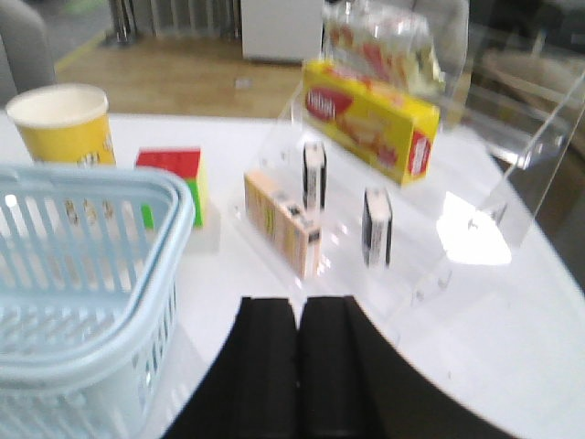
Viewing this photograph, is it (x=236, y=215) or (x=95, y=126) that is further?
(x=236, y=215)

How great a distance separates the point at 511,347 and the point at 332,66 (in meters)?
0.39

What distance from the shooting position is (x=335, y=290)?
568mm

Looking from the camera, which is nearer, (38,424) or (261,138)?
(38,424)

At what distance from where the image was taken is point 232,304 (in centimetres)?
54.8

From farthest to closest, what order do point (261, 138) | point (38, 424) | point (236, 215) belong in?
point (261, 138) > point (236, 215) > point (38, 424)

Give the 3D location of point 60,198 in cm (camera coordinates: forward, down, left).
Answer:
(44.6, -1.0, 22.5)

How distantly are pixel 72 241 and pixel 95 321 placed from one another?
9.9 cm

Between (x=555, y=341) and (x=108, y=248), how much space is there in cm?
51.2

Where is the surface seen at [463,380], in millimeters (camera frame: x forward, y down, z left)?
(478, 181, -184)

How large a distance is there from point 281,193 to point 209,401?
20.05 inches

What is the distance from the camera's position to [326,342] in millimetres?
97

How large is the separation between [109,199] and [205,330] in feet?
0.60

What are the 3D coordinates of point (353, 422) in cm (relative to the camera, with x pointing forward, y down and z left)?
(7.7, 3.6, -1.1)

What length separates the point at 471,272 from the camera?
0.61 meters

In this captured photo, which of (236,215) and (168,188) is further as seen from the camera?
(236,215)

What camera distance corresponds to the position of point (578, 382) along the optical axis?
0.48 m

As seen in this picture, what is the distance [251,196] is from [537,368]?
0.40m

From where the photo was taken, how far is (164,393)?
45.3 cm

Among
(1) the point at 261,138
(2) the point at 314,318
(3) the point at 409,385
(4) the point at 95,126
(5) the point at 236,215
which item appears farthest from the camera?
(1) the point at 261,138

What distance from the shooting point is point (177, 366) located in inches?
18.86

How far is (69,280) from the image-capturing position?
51.1 centimetres

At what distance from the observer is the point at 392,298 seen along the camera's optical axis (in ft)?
1.85
